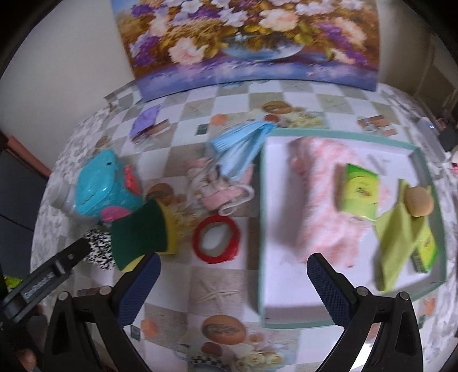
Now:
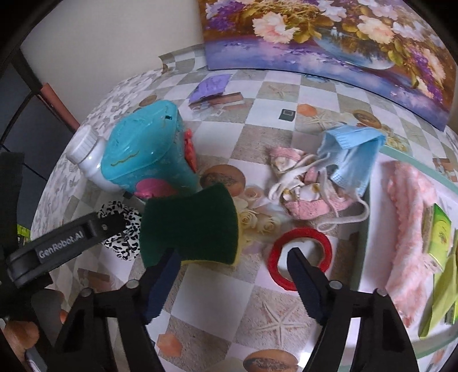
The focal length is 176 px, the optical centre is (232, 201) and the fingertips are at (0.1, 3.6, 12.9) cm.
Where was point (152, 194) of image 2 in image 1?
[114, 217]
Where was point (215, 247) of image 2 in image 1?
[154, 243]
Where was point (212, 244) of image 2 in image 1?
[152, 241]
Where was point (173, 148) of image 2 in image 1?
[115, 184]
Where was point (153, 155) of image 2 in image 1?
[104, 191]
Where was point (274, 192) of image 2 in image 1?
[190, 195]
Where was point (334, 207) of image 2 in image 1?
[229, 194]
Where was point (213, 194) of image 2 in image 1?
[148, 208]
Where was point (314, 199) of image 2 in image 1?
[213, 193]
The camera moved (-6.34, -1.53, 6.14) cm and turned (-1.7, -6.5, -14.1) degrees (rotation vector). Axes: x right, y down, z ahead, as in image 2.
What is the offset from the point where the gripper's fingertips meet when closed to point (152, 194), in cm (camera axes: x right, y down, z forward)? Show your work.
In image 1: (114, 217)
Lens distortion: too large to triangulate
Depth by eye ≈ 16.8 cm
Right of the camera ≈ -8.2 cm
Down from the camera ≈ -0.7 cm
Offset = (right, down, depth) - fingertips = (-8.2, -0.7, 16.8) - (0.1, 3.6, 12.9) = (-8.3, -4.3, 3.9) cm
If I closed now, would that point be between the fingertips? no
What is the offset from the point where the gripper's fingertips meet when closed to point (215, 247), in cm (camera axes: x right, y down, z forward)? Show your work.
In image 1: (154, 243)
Lens distortion: too large to triangulate
Depth by eye ≈ 13.6 cm
Right of the camera = (x - centre x) · depth / focal length = (215 - 232) · 13.6 / 176 = -1.3 cm
Down from the camera = (y - centre y) · depth / focal length = (247 - 201) · 13.6 / 176 = 3.6 cm
Offset = (right, down, depth) - fingertips = (-1.3, 3.6, 13.6) - (0.1, 3.6, 12.9) = (-1.4, 0.0, 0.7) cm
If I closed now, would that point be between the fingertips? maybe
